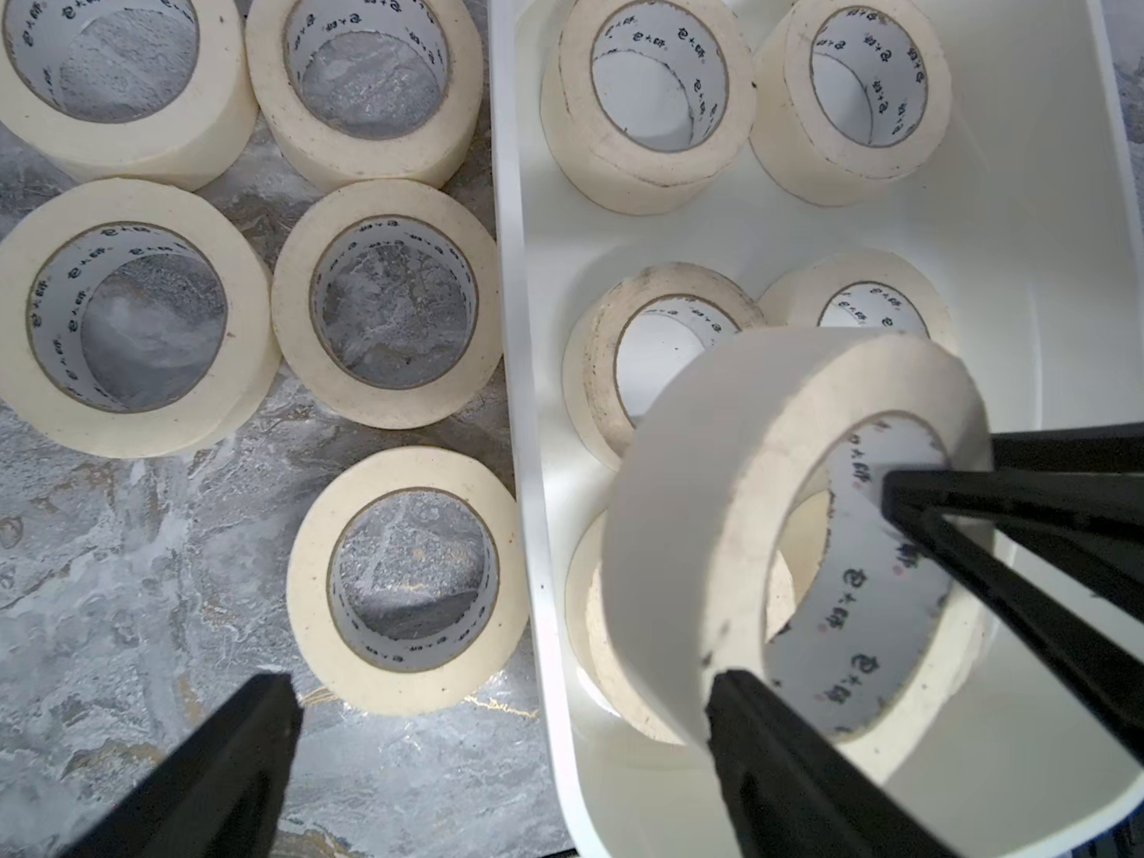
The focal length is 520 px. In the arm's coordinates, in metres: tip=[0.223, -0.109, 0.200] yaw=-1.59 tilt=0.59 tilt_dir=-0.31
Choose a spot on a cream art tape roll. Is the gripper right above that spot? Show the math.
Cream art tape roll: at (19, 12)
Spot straight below the gripper: (436, 544)
Error right in the picture ≈ -0.191 m
Error up in the picture ≈ 0.230 m
Picture right, in the arm's axes = (cos(yaw), sin(yaw)) = (cos(-1.59), sin(-1.59)) = (-0.019, -1.000)
Picture up, in the arm's axes = (-sin(yaw), cos(yaw)) = (1.000, -0.019)
Move = error right * picture right + error up * picture up = -0.191 * (-0.019, -1.000) + 0.230 * (1.000, -0.019) = (0.234, 0.187) m
Goal = tip + move = (0.223, -0.109) + (0.234, 0.187) = (0.457, 0.078) m
Length of the move = sqrt(0.234^2 + 0.187^2) = 0.300 m
Lined up (within 0.02 m)? 0.300 >= 0.02, so no
